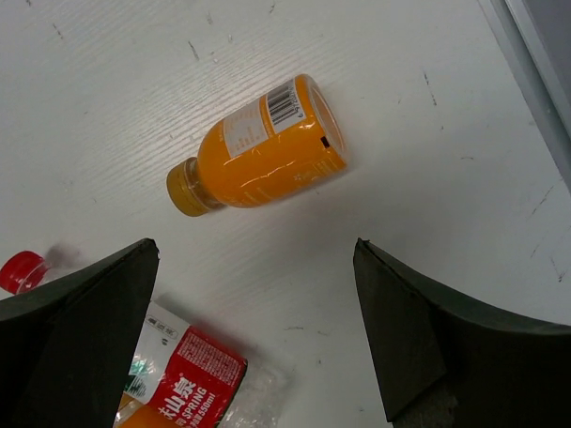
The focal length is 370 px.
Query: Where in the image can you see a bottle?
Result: <260, 156>
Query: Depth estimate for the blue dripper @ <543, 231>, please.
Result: This photo doesn't show any blue dripper.
